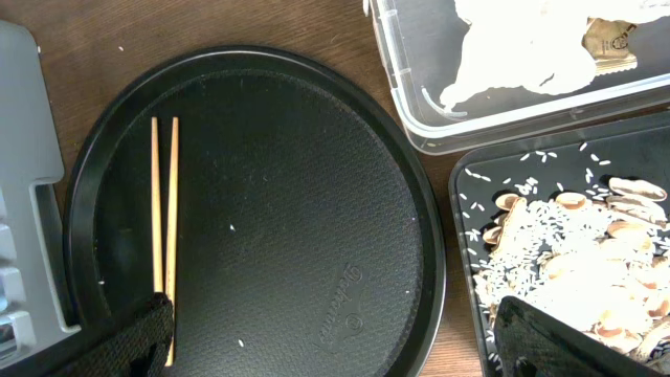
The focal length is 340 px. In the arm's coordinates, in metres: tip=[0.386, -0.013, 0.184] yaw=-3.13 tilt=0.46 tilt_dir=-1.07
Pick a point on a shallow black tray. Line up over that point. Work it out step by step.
Shallow black tray: at (310, 246)
Going straight down, the gripper lands at: (385, 225)
Offset right in the image ≈ -0.063 m
Offset up in the image ≈ -0.021 m
Image right, in the arm's axes = (cos(yaw), sin(yaw)) = (cos(-3.13), sin(-3.13)) = (-1.000, -0.012)
Image up, in the arm's axes = (-sin(yaw), cos(yaw)) = (0.012, -1.000)
Move = offset right · image right + offset up · image up = -0.063 · (-1.000, -0.012) + (-0.021) · (0.012, -1.000) = (0.063, 0.022) m
Target = tip + move = (0.386, -0.013) + (0.063, 0.022) = (0.449, 0.009) m
Length of the move = √(0.063² + 0.022²) = 0.067 m
Lined up before moving (within 0.02 m)? 0.067 ≥ 0.02, so no
